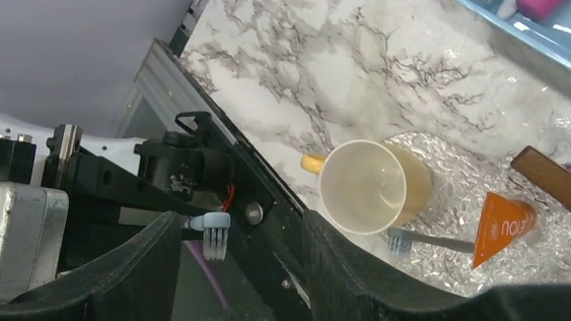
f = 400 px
The toothbrush at 401,238, left or right of the fingertips, and how much?
A: 3.5 inches left
B: 3.5 inches right
Answer: B
How much distance separates the camera from the toothpaste at 507,219?
A: 6.5 inches
B: 9.9 inches
Answer: B
Looking at the image, how far left or right of the fingertips is the toothpaste at 507,219?
A: 6.6 inches right
B: 6.6 inches left
Answer: A
How far laterally do the gripper fingers have to travel to be aligned with the crinkled shiny sheet at 543,256?
A: 9.9 inches right
B: 9.9 inches left
Answer: A
